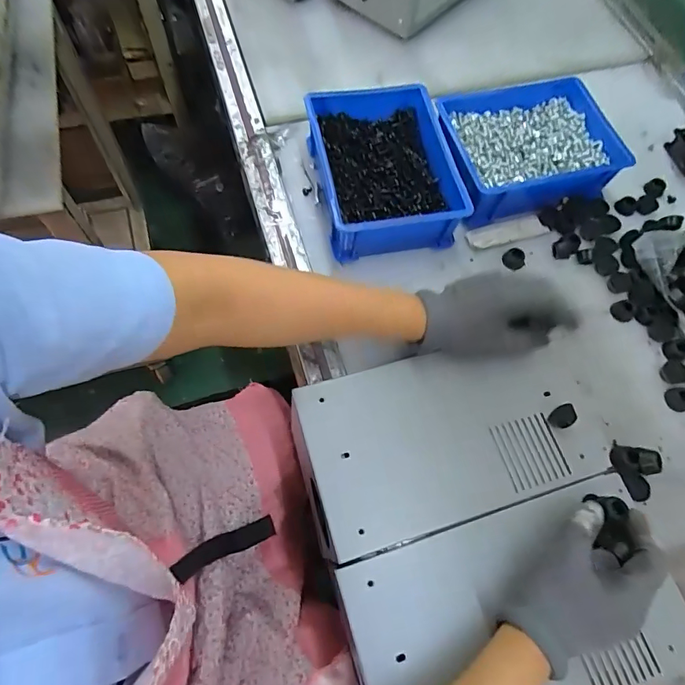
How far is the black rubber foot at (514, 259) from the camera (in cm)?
51.4
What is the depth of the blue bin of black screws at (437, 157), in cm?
51.9
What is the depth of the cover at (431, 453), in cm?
42.3
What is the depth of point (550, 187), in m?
0.515
